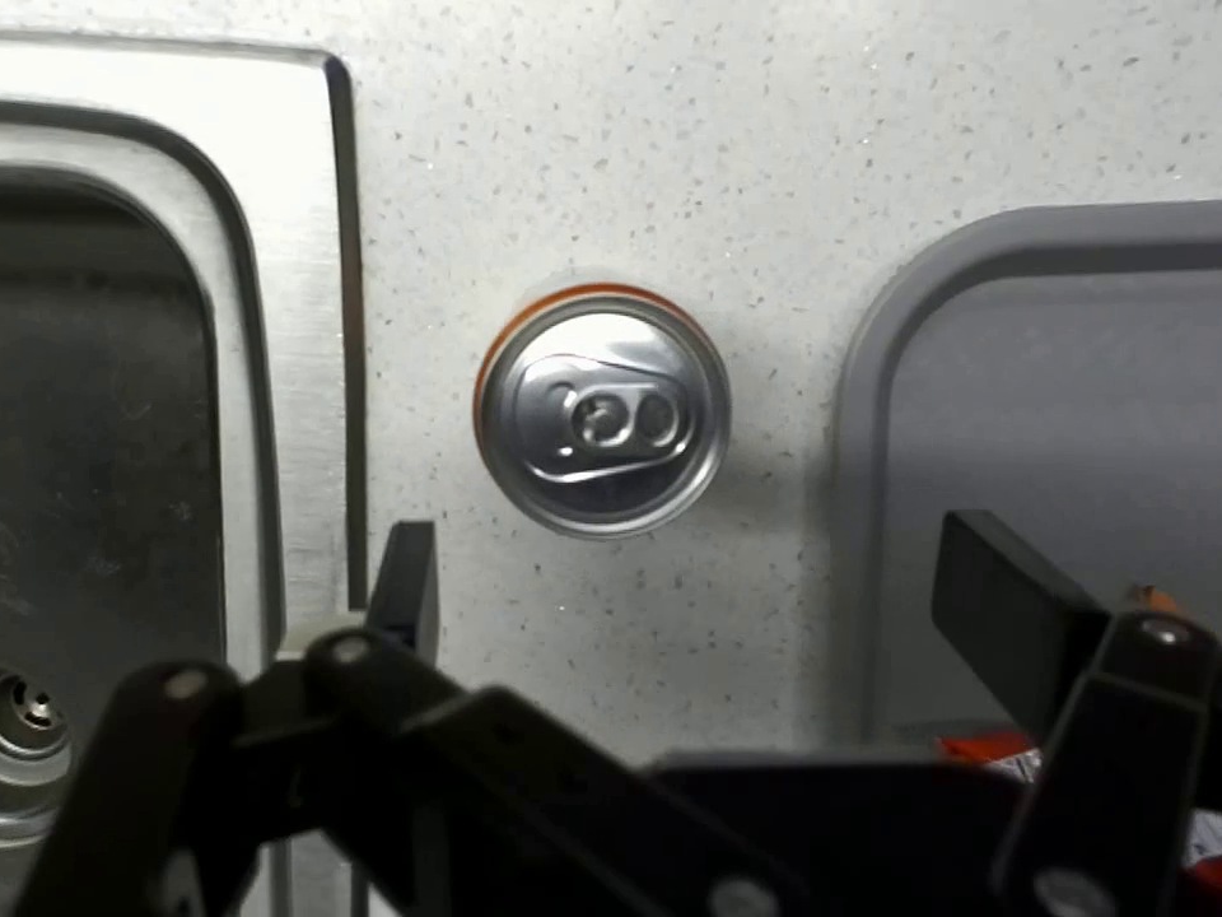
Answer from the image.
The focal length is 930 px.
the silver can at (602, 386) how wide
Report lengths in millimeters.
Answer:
56 millimeters
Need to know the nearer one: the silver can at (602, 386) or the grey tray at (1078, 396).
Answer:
the silver can
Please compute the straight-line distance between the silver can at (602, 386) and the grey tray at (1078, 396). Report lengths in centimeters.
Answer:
18.6 centimeters
